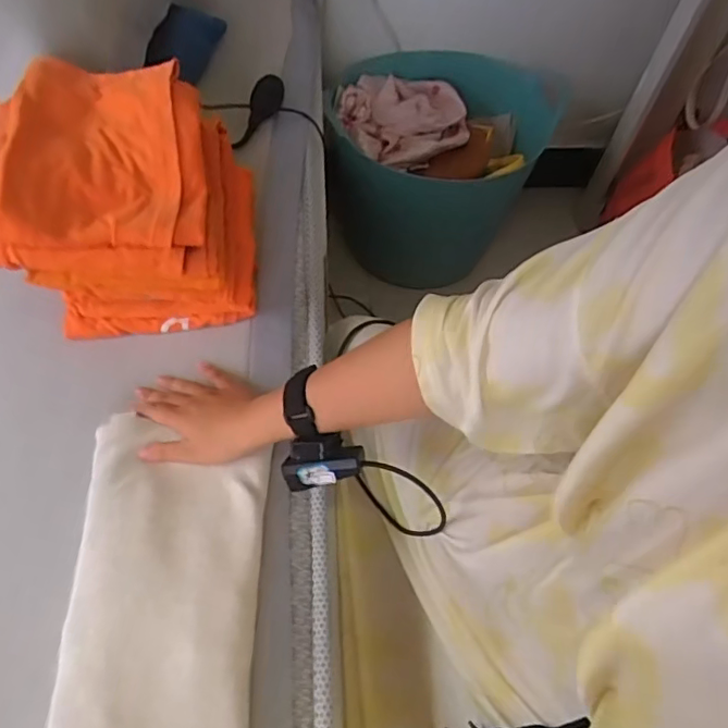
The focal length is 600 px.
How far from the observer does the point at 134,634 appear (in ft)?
1.533

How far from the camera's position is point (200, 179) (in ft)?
1.968

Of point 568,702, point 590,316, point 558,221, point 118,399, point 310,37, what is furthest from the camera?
point 558,221

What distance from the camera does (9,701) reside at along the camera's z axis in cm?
47.8

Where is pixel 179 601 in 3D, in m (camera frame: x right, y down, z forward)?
(-0.157, 0.200, 0.490)

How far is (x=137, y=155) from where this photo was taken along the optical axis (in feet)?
1.933

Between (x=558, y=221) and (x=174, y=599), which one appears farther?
(x=558, y=221)

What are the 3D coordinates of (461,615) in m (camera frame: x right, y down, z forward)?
(0.085, 0.223, 0.528)

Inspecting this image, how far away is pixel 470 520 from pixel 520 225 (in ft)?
2.932

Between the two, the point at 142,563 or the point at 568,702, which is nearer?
the point at 568,702

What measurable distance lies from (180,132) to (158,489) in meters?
0.350

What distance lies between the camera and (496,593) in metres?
0.516

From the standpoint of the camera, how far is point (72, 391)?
629 millimetres

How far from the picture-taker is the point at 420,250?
4.240ft

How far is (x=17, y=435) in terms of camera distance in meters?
0.586

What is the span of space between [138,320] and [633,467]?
512mm

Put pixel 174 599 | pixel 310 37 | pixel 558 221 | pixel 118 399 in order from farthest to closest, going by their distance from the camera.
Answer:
1. pixel 558 221
2. pixel 310 37
3. pixel 118 399
4. pixel 174 599

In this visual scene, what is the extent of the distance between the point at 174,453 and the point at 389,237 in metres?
0.797

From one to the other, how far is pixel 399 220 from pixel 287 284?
555 millimetres

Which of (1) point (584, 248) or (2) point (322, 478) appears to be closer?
(1) point (584, 248)

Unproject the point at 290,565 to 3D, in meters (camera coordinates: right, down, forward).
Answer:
(-0.071, 0.189, 0.552)

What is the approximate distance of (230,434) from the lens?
54.5cm

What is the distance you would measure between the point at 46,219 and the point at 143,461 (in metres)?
0.237
